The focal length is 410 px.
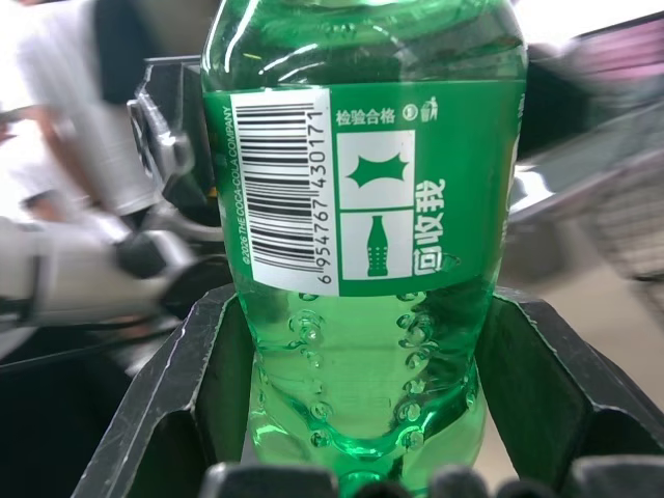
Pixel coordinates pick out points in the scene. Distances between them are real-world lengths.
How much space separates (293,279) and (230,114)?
0.03 meters

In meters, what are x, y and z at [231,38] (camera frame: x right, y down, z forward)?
(-0.015, -0.034, 0.064)

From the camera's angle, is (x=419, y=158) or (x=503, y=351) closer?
(x=419, y=158)

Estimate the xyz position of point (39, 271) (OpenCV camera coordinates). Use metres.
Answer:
(-0.169, 0.010, 0.238)

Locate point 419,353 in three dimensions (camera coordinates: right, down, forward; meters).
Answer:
(0.016, 0.018, 0.075)

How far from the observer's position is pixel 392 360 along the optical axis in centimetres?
7.5

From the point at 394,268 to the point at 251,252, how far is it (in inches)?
0.93

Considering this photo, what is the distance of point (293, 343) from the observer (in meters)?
0.07

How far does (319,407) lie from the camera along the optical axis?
0.08 metres

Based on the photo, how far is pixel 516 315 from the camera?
3.04 inches

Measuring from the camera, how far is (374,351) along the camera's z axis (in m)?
0.07

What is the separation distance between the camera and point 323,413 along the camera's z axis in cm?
8.2

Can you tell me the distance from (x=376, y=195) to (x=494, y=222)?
0.02 metres

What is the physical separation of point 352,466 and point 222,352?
0.122 ft

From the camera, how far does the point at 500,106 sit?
0.06 m

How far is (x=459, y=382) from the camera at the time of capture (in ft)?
0.27

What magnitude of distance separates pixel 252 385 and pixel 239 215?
1.61 inches

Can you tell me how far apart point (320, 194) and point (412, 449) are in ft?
0.19

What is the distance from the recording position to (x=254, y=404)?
0.09 metres
